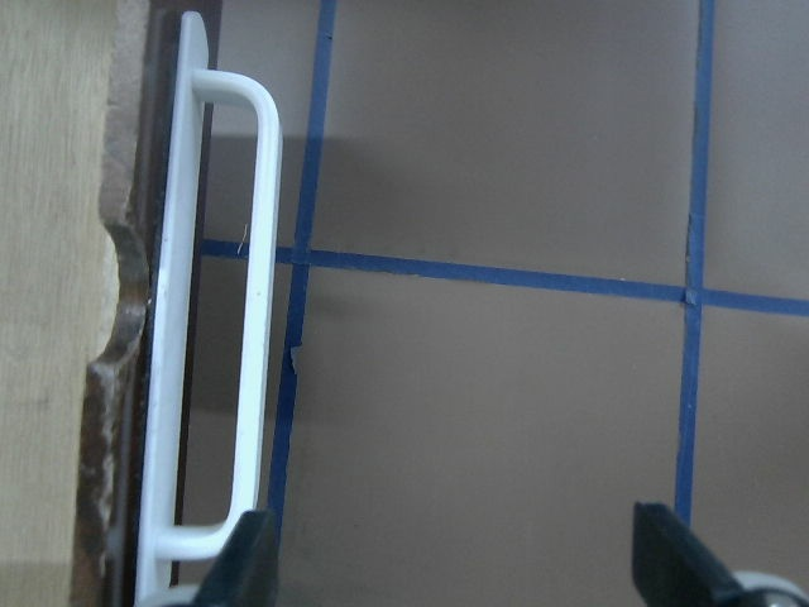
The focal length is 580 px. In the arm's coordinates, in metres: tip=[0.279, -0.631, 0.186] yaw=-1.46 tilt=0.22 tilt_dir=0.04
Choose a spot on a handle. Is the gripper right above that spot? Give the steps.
Handle: at (164, 543)
Where the gripper would land: (424, 441)
Error right in the image ≈ -0.092 m
Error up in the image ≈ -0.015 m
Image right, in the arm's axes = (cos(yaw), sin(yaw)) = (cos(-1.46), sin(-1.46)) = (0.111, -0.994)
Image up, in the arm's axes = (-sin(yaw), cos(yaw)) = (0.994, 0.111)
Move = error right × image right + error up × image up = -0.092 × (0.111, -0.994) + (-0.015) × (0.994, 0.111) = (-0.025, 0.090) m
Target = tip + move = (0.279, -0.631) + (-0.025, 0.090) = (0.254, -0.541) m
Distance to move = √((-0.025)² + 0.090²) = 0.093 m
Lined up (within 0.02 m)? 0.093 ≥ 0.02, so no
